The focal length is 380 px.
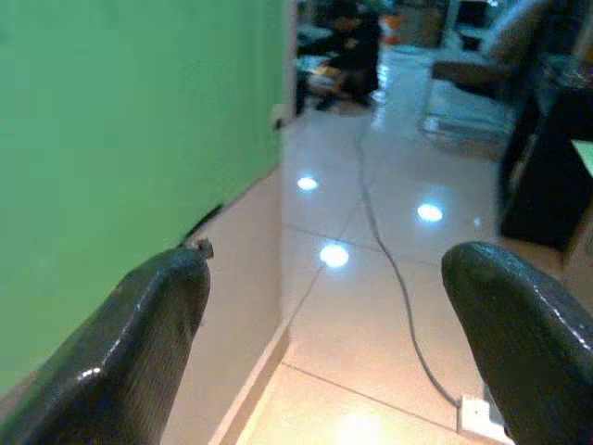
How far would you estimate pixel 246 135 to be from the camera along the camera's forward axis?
0.445 meters

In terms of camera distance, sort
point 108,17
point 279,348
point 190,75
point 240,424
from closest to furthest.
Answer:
point 108,17 < point 190,75 < point 240,424 < point 279,348

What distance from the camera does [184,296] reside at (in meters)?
0.083

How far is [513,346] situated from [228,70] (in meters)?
0.366

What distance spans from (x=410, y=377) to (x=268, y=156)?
0.645m

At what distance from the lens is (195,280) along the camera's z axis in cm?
8.8

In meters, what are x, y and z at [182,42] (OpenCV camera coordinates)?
(-0.092, -0.145, 0.301)

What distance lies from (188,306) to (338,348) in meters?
0.888

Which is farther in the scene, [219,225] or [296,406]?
[296,406]

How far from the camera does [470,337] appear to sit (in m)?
0.090

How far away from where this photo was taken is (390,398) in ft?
2.736

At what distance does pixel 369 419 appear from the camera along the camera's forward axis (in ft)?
2.627

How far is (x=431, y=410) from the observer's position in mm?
819

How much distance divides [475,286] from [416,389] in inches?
34.44

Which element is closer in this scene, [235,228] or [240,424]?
[235,228]

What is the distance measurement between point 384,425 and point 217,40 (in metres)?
0.789

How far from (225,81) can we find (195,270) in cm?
32.6

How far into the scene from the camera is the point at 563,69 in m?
1.127

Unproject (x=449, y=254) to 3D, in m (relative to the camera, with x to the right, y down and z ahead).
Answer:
(0.041, 0.009, 0.101)

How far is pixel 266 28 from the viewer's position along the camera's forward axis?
0.425 meters

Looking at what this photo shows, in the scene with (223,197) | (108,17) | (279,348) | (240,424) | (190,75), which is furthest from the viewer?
(279,348)

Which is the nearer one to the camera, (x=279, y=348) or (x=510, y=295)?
(x=510, y=295)

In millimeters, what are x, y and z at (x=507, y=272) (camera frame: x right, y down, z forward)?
(44, 10, 79)
